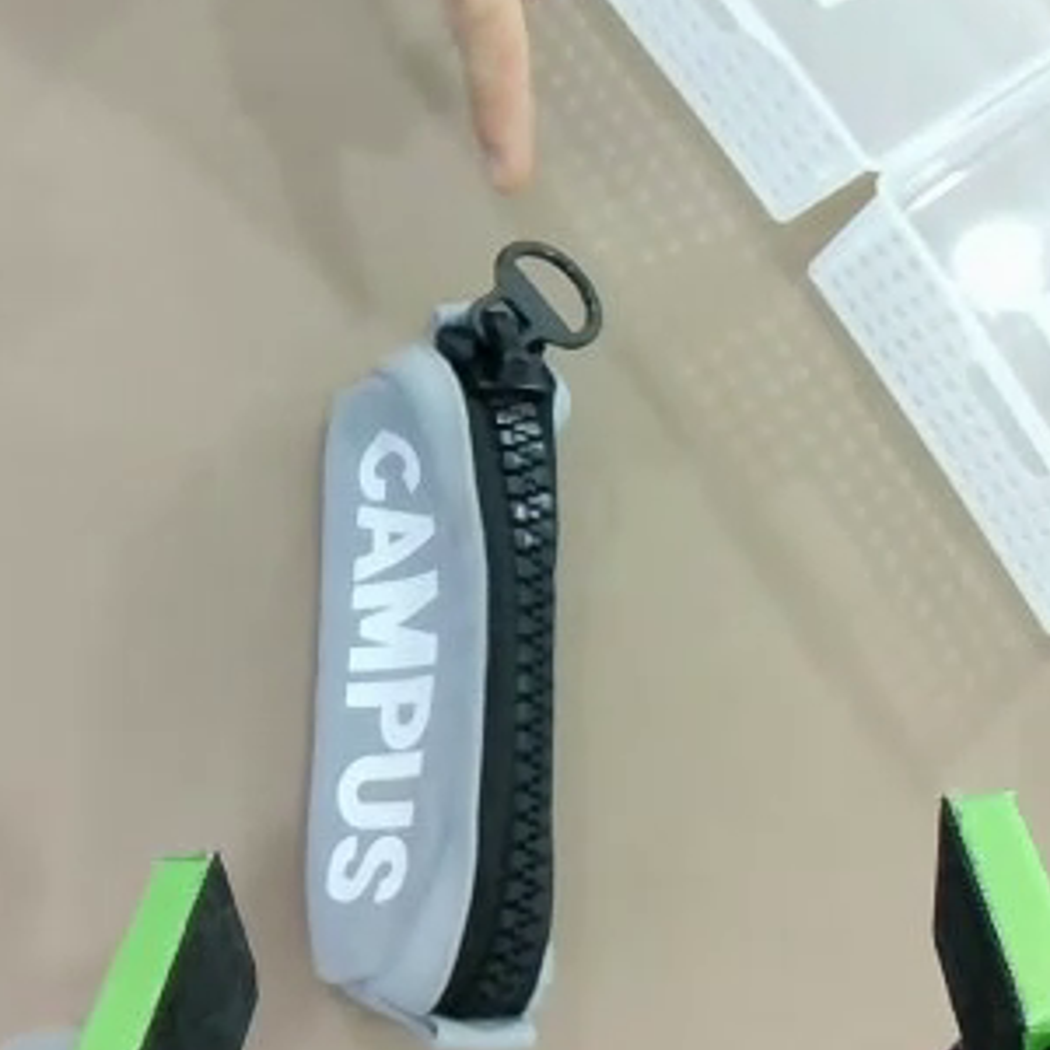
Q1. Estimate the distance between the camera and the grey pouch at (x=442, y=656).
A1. ~370 millimeters

